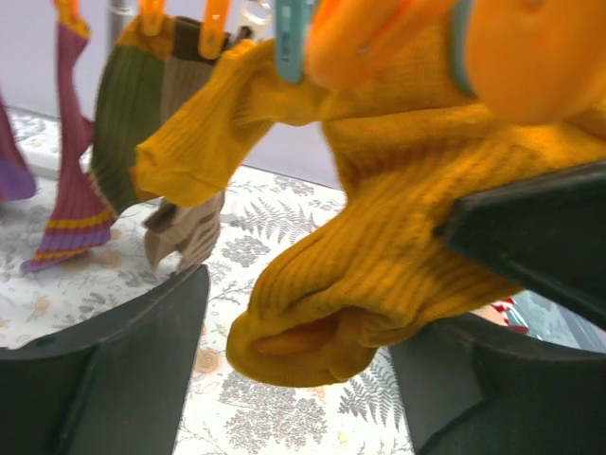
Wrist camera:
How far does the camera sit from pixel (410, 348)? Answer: 109 mm
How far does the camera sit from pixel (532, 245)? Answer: 74 mm
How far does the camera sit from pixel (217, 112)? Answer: 200 mm
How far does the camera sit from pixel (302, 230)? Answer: 618 mm
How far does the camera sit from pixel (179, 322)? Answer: 118 mm
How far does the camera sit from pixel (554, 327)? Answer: 692 mm
